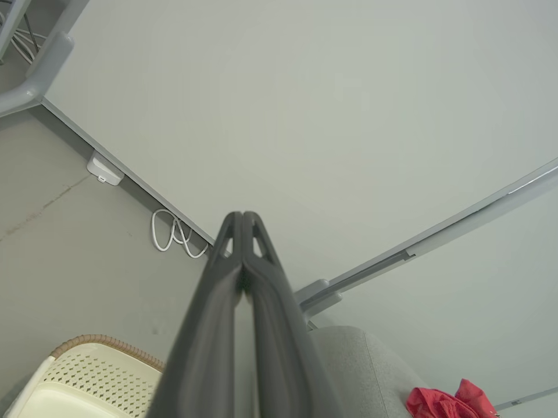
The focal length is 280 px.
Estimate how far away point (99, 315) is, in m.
0.560
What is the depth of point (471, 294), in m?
0.904
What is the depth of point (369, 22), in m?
0.555
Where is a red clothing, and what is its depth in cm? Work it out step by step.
Pixel: (429, 404)
Endpoints: (408, 398), (487, 398)
Size in pixels = 487 - 408 = 79 px
True size ≈ 14.7 cm
Distance = focal length * true size / size in pixels = 280 * 14.7 / 79 = 52.1 cm
